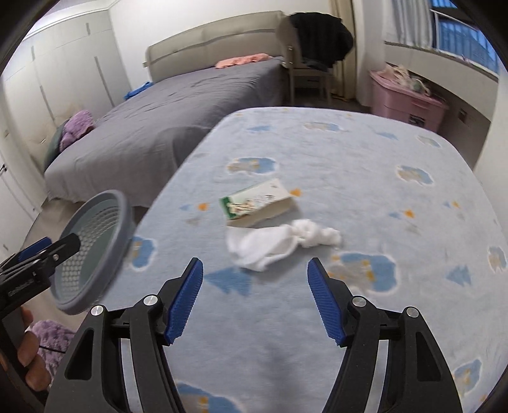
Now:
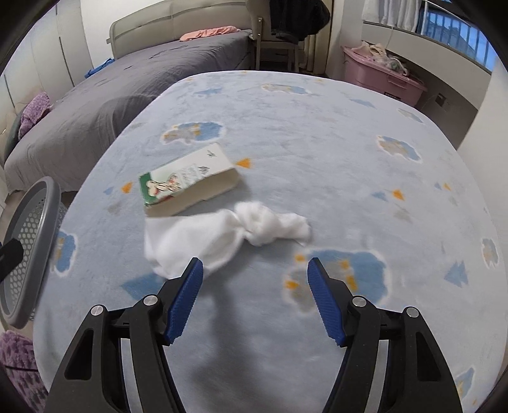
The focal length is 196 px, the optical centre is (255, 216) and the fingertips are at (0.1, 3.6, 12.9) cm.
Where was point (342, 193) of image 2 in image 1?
[366, 214]
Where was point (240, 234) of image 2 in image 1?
[296, 239]
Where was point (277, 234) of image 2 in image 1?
[320, 241]
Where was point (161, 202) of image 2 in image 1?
[240, 218]
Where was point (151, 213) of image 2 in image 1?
[232, 224]
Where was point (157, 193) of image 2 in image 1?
[237, 211]
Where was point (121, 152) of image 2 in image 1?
[190, 177]
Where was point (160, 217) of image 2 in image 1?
[239, 227]
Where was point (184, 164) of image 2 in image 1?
[255, 192]
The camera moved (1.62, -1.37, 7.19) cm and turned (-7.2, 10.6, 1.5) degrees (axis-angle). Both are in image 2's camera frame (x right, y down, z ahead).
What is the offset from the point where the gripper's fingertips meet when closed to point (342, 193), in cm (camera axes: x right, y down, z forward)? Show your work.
In image 1: (366, 214)
Lens distortion: too large to triangulate
Depth ≈ 17.2 cm
Right of the camera ≈ 8.3 cm
Down from the camera ≈ -2.2 cm
From the fingertips = (right, down, depth) − fingertips = (8.3, -2.2, 17.2) − (0.1, 3.6, 12.9) = (8.2, -5.8, 4.3) cm
Between the fingers? no
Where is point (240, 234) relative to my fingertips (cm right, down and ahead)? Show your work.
In image 1: (296, 239)
Lens distortion: too large to triangulate
Depth ≈ 13.0 cm
Right of the camera = (x − centre x) × depth ÷ focal length = (240 − 255) × 13.0 ÷ 196 = -1.0 cm
Down from the camera = (y − centre y) × depth ÷ focal length = (234 − 216) × 13.0 ÷ 196 = 1.2 cm
From the fingertips = (right, down, depth) − fingertips = (-1.0, 1.2, 13.0) − (0.1, 3.6, 12.9) = (-1.1, -2.4, 0.1) cm
Between the fingers? no
